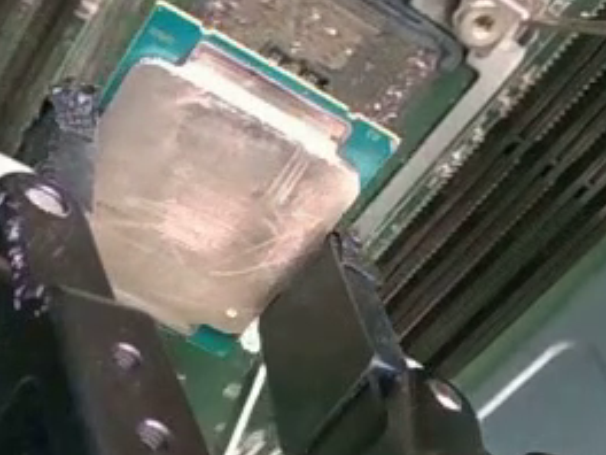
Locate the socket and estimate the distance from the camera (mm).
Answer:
(338, 5), 178 mm

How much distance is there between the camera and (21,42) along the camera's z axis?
0.17 m

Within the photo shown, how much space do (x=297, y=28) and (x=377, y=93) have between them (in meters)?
0.02

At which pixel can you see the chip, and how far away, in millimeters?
(221, 189), 144 millimeters

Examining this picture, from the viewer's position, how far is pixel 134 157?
0.14 metres

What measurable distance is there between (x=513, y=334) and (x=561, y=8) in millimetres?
81

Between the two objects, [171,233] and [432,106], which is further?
[432,106]

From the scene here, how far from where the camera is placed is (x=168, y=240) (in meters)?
0.15

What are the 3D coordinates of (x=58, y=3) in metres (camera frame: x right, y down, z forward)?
(-0.047, -0.043, 0.171)

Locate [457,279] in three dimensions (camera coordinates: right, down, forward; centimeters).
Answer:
(3.5, 1.2, 22.1)

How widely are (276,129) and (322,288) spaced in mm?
26

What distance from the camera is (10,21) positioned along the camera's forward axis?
6.74 inches

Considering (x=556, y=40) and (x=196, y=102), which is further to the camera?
(x=556, y=40)

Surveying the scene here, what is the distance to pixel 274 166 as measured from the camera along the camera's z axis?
143 mm

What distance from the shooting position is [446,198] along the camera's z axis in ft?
0.68

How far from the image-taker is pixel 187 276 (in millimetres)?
152

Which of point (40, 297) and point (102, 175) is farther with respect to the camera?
point (102, 175)

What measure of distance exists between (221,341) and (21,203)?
0.06m

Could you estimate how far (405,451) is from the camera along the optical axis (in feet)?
0.36
